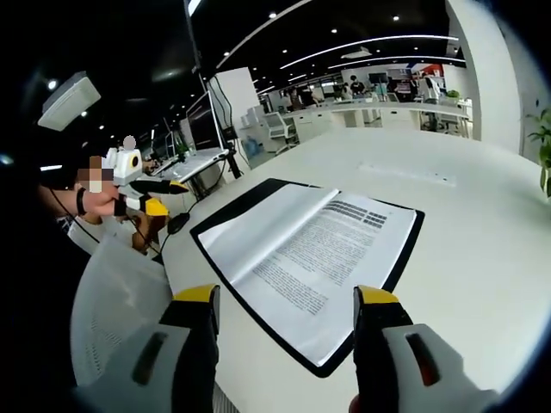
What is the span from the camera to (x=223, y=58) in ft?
9.672

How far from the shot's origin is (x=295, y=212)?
15.08 inches

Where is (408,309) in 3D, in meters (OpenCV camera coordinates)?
(0.150, 0.119, 0.155)

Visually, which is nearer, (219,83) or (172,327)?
(172,327)

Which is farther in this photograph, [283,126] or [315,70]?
[315,70]

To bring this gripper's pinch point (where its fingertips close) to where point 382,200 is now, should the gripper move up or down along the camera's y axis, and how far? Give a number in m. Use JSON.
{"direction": "up", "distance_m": 0.083}

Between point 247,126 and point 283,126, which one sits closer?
point 283,126

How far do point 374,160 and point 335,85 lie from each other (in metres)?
5.369

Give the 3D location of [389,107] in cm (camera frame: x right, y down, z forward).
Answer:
(137.0, -132.9, 177.3)

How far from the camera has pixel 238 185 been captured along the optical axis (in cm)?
65.6

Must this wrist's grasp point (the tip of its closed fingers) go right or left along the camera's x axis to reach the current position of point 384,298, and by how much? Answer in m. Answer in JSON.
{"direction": "right", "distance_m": 0.052}

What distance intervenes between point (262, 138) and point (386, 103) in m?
2.609

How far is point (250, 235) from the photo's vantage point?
0.369 m

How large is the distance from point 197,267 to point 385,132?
3.253 feet

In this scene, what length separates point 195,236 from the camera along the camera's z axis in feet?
1.436

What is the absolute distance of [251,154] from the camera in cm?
398.5

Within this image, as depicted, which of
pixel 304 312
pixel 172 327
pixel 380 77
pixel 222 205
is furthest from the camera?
pixel 380 77

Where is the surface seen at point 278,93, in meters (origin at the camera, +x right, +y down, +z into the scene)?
(-0.139, -3.481, 4.619)

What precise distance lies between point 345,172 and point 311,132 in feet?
8.318

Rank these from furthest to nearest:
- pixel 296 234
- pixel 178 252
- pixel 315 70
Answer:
pixel 315 70
pixel 178 252
pixel 296 234

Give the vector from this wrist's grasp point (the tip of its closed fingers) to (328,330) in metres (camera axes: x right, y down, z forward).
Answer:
(0.046, 0.071, 0.038)

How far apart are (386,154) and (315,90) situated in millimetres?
5277

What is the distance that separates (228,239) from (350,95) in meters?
5.373

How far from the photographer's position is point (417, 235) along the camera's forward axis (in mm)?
238

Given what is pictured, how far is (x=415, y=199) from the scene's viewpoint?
1.015 ft

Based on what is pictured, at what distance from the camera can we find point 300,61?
4.145 m

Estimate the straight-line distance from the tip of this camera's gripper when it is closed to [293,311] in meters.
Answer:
0.097
